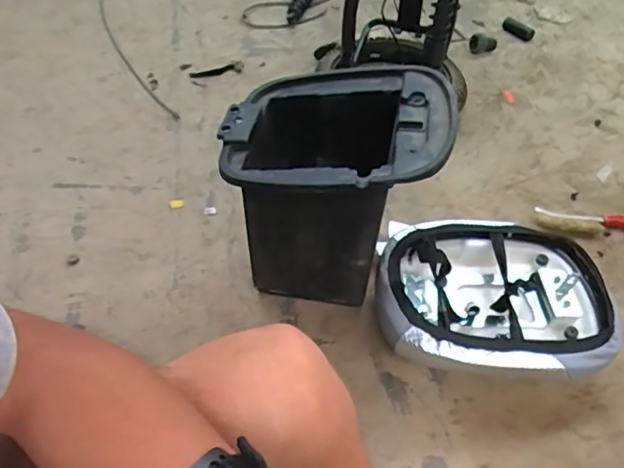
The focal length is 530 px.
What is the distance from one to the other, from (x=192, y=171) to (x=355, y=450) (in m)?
0.768

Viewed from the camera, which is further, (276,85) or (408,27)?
(408,27)

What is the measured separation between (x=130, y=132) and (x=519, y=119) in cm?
87.4

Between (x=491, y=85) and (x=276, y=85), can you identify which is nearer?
(x=276, y=85)

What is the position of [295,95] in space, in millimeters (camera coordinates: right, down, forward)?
(-24, -201, 765)

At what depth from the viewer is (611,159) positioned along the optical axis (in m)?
1.126

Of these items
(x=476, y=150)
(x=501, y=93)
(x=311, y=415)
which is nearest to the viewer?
(x=311, y=415)

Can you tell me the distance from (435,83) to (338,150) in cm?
17.7

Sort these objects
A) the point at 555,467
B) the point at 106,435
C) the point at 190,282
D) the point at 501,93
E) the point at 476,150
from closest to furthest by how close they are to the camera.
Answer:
the point at 106,435 → the point at 555,467 → the point at 190,282 → the point at 476,150 → the point at 501,93

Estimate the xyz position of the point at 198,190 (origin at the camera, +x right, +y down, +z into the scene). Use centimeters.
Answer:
(-21.7, -8.4, 103.6)

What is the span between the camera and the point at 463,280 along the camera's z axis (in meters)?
0.845

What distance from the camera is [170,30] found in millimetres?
1269

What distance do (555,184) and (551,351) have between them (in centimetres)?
48.5

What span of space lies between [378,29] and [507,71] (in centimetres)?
37.1

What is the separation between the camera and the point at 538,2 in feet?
5.243

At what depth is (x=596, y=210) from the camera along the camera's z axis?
1.041 m

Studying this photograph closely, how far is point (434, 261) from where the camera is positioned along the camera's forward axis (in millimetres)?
800

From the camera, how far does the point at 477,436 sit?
0.744 meters

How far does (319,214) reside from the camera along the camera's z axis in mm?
685

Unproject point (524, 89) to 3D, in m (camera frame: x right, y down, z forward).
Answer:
(0.539, -0.368, 1.302)

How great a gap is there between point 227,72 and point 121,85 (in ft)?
0.767

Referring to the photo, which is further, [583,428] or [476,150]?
[476,150]

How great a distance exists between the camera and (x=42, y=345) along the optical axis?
322 millimetres
